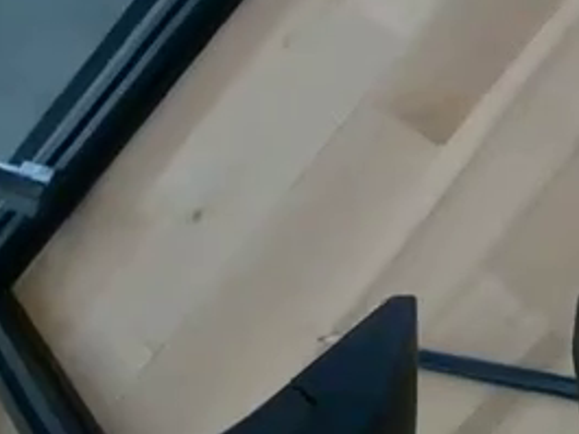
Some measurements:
far object the spot at pixel (296,169) vs the spot at pixel (5,201):
spot at pixel (5,201)
the spot at pixel (501,419) distance from lens (centimetres):
24
the spot at pixel (14,210) depth value (centimetres):
39
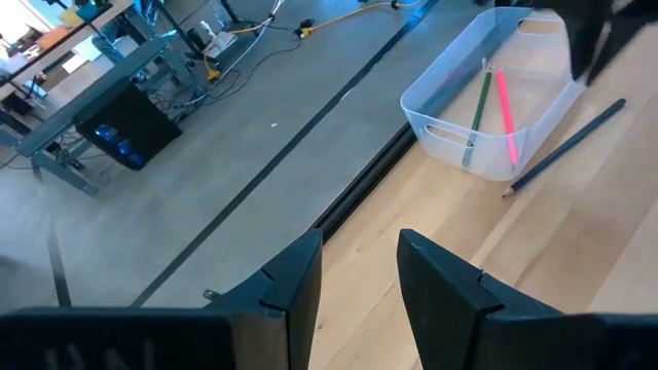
far object the spot at pixel (17,241) vs the spot at pixel (250,131):
spot at pixel (17,241)
the spot at pixel (284,150) distance from lens (centimetres):
204
the spot at pixel (233,78) depth value (centimetres):
293
